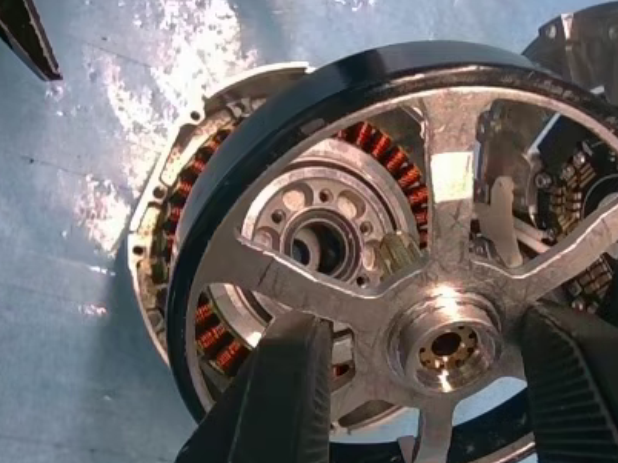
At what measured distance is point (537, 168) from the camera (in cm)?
10.2

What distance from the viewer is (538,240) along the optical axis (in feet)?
0.346

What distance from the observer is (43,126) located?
0.172 meters

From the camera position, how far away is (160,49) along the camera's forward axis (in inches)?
7.33

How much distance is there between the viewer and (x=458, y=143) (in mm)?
83

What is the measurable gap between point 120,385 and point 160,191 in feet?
0.191

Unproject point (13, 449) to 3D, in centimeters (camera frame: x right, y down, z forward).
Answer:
(-7.9, 5.8, 16.6)

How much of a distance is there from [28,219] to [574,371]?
0.146 metres

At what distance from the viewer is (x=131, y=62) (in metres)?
0.183

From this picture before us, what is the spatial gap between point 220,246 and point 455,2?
0.176 meters

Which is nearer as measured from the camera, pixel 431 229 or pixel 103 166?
pixel 431 229

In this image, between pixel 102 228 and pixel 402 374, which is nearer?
pixel 402 374

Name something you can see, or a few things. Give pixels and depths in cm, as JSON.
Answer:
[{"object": "spoked rotor", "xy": [452, 182], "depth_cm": 8.4}]

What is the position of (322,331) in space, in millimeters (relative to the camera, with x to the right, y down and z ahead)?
(2, 14, 82)

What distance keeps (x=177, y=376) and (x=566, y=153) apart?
2.86 inches

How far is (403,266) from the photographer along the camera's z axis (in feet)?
0.316

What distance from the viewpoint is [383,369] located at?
0.314 ft
